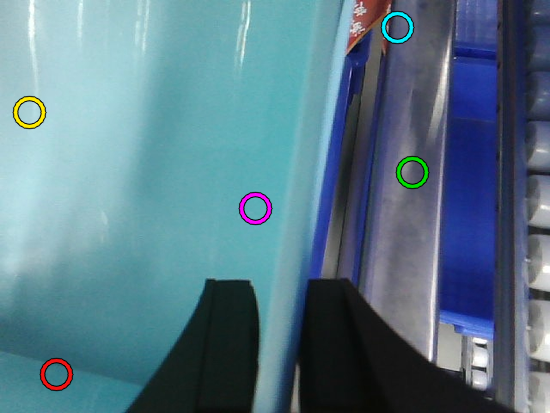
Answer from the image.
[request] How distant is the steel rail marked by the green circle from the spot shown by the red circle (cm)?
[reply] From the spot shown by the red circle to the steel rail marked by the green circle it is 21.1 centimetres.
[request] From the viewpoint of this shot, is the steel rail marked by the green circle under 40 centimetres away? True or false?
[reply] true
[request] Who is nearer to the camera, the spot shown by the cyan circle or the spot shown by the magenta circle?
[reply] In this photo, of the spot shown by the cyan circle and the spot shown by the magenta circle, the one closer to the camera is the spot shown by the magenta circle.
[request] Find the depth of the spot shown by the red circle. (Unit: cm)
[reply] Along the camera's viewing axis, the spot shown by the red circle is 20.5 centimetres out.
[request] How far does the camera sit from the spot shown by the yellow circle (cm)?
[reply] The distance from the camera to the spot shown by the yellow circle is 21.1 centimetres.
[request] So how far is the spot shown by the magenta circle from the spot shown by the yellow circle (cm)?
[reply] The estimated distance from the spot shown by the yellow circle to the spot shown by the magenta circle is 12.1 centimetres.
